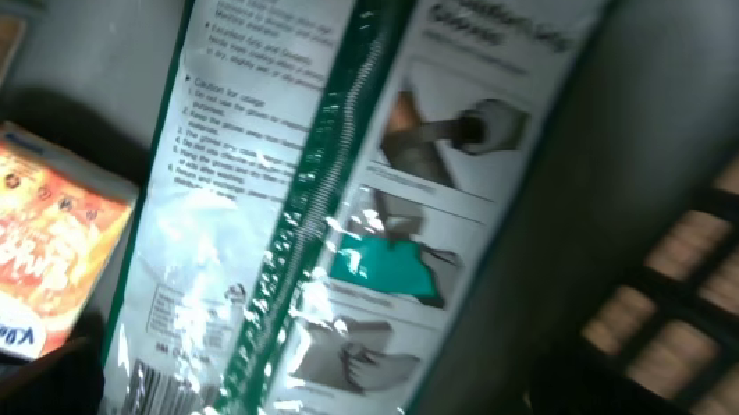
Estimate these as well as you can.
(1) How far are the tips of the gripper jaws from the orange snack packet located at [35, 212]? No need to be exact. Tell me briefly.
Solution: roughly 112 mm
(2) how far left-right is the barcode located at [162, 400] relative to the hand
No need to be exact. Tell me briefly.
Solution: 65 mm to the left.
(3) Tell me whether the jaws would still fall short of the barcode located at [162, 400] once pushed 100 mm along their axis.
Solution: no
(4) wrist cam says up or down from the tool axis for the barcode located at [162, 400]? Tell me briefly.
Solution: Go down.
